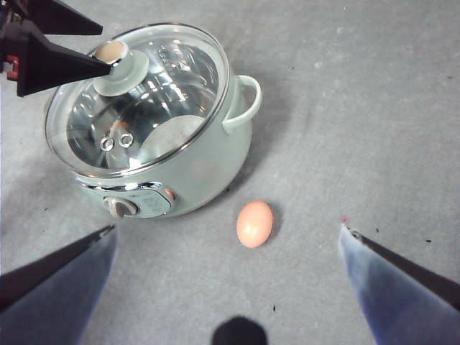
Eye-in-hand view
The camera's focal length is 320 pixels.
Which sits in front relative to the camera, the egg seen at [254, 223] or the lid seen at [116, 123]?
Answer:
the egg
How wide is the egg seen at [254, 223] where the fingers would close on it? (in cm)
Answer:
around 4 cm
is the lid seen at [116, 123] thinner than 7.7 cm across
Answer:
no
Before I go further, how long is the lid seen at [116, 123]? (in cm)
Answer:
around 23 cm
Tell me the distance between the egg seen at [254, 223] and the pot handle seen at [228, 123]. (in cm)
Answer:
around 12 cm
